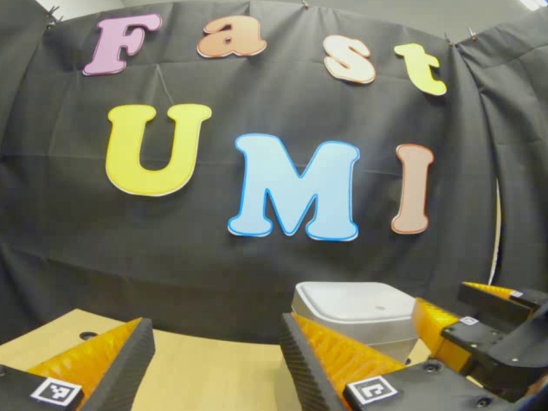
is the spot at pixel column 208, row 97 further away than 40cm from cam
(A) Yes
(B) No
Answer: (A)
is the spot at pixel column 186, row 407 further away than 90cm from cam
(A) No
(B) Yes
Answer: (A)
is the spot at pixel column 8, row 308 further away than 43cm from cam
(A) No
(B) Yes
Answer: (B)
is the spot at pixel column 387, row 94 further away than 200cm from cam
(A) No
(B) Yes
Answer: (A)
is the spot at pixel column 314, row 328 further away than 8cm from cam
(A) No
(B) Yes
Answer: (B)
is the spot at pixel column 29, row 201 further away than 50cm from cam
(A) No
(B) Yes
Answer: (B)
